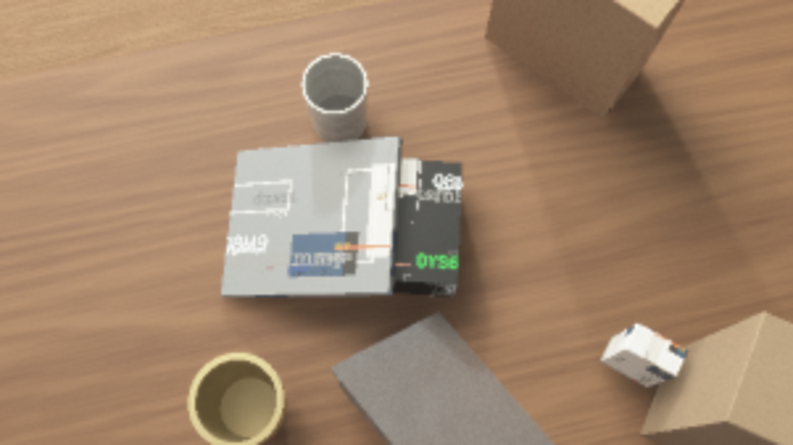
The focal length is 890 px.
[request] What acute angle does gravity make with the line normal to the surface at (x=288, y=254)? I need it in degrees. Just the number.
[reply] 23
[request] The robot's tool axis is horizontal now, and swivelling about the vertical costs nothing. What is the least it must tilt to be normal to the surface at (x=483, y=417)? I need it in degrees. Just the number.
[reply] 31
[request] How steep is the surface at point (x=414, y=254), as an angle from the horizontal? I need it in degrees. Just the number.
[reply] 0
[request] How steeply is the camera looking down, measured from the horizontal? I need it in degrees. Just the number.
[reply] 74
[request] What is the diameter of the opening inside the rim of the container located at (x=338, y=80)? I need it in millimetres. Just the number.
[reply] 38
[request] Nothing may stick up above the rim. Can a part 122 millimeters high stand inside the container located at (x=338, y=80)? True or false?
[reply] False.
